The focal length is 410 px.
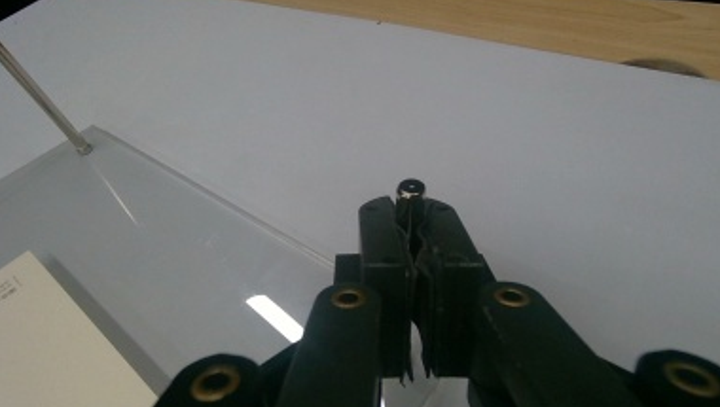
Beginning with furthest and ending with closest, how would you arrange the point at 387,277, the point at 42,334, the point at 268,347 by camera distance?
the point at 42,334, the point at 268,347, the point at 387,277

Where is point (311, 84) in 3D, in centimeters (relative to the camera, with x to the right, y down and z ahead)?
(-2.8, -6.8, 23.6)

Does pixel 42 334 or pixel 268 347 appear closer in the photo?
pixel 268 347

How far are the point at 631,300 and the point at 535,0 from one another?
0.752ft

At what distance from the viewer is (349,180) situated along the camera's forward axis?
184 millimetres

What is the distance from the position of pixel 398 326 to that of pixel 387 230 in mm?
22

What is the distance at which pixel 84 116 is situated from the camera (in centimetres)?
26.7

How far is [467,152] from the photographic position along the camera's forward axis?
0.180 m

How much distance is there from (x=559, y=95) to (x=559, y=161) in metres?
0.042

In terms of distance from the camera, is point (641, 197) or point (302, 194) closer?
point (641, 197)

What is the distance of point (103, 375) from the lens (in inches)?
5.85

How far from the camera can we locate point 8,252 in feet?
0.657

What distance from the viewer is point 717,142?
15.7 cm

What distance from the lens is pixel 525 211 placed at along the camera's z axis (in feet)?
0.510

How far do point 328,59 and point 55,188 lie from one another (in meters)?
0.168

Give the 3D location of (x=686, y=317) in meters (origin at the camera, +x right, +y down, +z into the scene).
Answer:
(0.098, 0.034, 0.121)

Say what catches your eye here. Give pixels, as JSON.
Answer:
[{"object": "thin metal pin", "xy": [408, 186]}]

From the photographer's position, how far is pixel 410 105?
0.208 m
